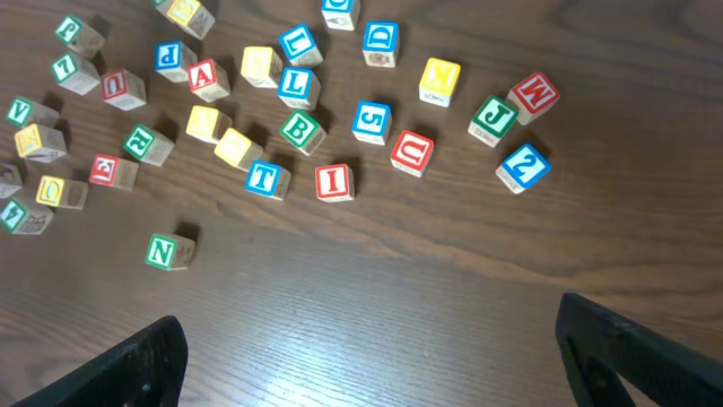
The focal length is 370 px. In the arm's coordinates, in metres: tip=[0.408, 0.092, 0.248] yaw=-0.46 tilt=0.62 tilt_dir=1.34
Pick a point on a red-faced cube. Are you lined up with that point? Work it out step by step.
Red-faced cube: pixel (334, 175)
Where the gripper would land if lowered straight down: (402, 286)
Offset right in the picture ~ -0.058 m
Offset up in the picture ~ 0.099 m
Picture right, in the arm's axes = (cos(yaw), sin(yaw)) = (cos(-0.46), sin(-0.46)) = (0.896, -0.444)
Picture up, in the arm's axes = (-sin(yaw), cos(yaw)) = (0.444, 0.896)
Move = offset right * picture right + offset up * picture up = -0.058 * (0.896, -0.444) + 0.099 * (0.444, 0.896) = (-0.008, 0.114) m
Goal = tip + move = (0.408, 0.092) + (-0.008, 0.114) = (0.400, 0.206) m
Distance to move = sqrt((-0.008)**2 + 0.114**2) = 0.114 m
Lined up (within 0.02 m)? 0.114 >= 0.02, so no
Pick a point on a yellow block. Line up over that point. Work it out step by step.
Yellow block: pixel (441, 77)
Where the gripper would land if lowered straight down: (402, 286)
Offset right in the picture ~ 0.039 m
Offset up in the picture ~ 0.185 m
Picture right, in the arm's axes = (cos(yaw), sin(yaw)) = (cos(-0.46), sin(-0.46)) = (0.896, -0.444)
Picture up, in the arm's axes = (-sin(yaw), cos(yaw)) = (0.444, 0.896)
Move = offset right * picture right + offset up * picture up = 0.039 * (0.896, -0.444) + 0.185 * (0.444, 0.896) = (0.117, 0.148) m
Goal = tip + move = (0.408, 0.092) + (0.117, 0.148) = (0.525, 0.240) m
Distance to move = sqrt(0.117**2 + 0.148**2) = 0.189 m
Lined up already (within 0.02 m)? 0.189 >= 0.02, so no
